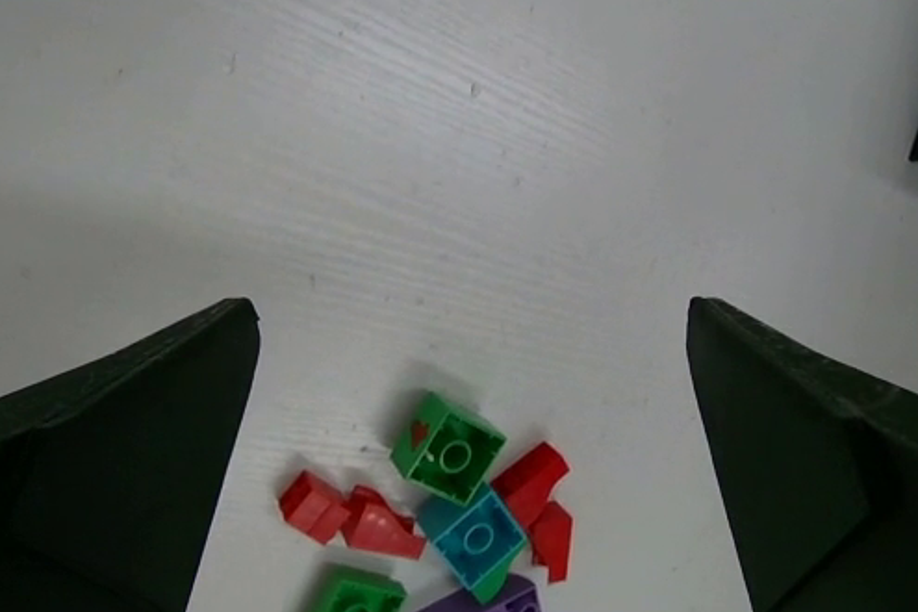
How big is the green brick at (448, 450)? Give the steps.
Actual size ≈ 3.6 cm
Edge pixels: (408, 427), (484, 472)
Apparent size = √((484 − 408)² + (472 − 427)²) = 88 px
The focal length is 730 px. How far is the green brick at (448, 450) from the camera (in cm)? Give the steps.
Depth = focal length × actual size / apparent size = 730 × 3.6 / 88 = 29.9 cm
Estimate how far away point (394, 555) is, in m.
0.302
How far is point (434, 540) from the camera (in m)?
0.284
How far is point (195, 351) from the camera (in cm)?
12.2
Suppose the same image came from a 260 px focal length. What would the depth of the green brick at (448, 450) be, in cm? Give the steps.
Depth = focal length × actual size / apparent size = 260 × 3.6 / 88 = 10.6 cm
